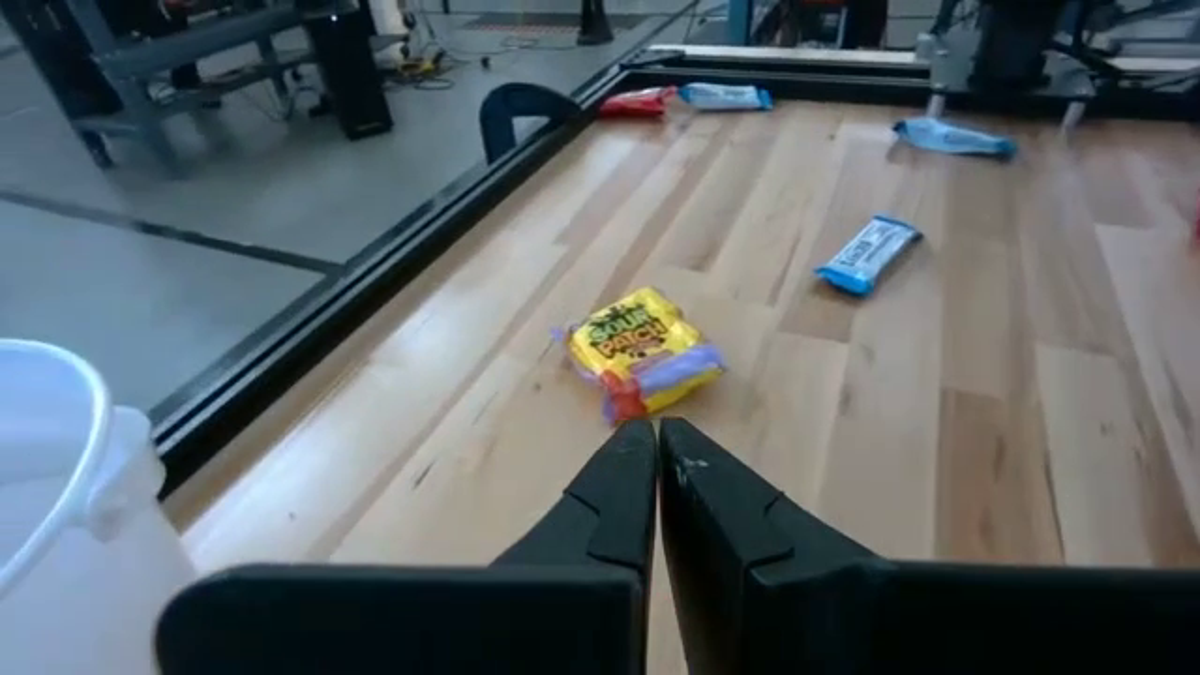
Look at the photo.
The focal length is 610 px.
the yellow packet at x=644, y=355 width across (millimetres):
58
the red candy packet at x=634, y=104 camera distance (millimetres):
602
